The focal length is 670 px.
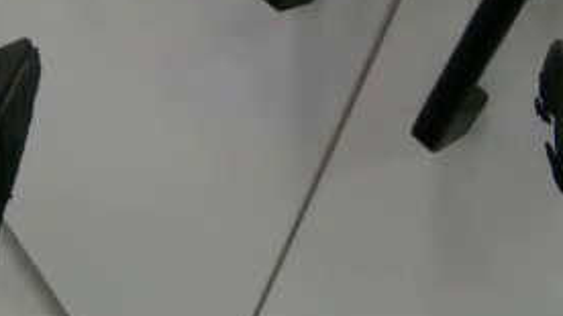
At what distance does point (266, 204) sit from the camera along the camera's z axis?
0.320 metres

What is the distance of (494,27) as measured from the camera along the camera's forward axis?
0.548 ft

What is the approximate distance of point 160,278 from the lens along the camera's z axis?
441 millimetres

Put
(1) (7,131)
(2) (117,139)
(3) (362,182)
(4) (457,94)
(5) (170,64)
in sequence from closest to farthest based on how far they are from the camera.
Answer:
(1) (7,131)
(4) (457,94)
(3) (362,182)
(5) (170,64)
(2) (117,139)

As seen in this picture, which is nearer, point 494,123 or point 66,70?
point 494,123

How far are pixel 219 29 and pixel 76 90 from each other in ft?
0.589

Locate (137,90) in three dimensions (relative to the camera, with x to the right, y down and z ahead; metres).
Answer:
(-0.083, -0.038, 0.373)

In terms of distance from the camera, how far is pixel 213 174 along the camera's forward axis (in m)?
0.345

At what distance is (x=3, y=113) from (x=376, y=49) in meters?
0.154

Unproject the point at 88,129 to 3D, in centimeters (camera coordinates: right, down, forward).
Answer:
(-13.2, -1.9, 44.5)

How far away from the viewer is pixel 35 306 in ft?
2.426

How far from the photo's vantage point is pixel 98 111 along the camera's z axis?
42.0cm

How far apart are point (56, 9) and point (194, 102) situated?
0.149 metres

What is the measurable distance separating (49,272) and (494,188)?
1.681 feet

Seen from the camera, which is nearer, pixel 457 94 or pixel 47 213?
pixel 457 94

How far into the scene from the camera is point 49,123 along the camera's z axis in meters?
0.493

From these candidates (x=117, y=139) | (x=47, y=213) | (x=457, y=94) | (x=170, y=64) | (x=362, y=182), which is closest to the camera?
(x=457, y=94)

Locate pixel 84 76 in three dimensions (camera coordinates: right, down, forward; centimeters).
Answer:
(-12.7, -5.2, 41.8)

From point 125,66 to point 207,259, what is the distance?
0.391 feet

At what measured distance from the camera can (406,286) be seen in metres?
0.266

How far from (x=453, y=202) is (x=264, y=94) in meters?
0.096

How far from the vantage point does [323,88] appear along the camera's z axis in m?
0.259

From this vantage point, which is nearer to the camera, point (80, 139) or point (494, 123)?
point (494, 123)
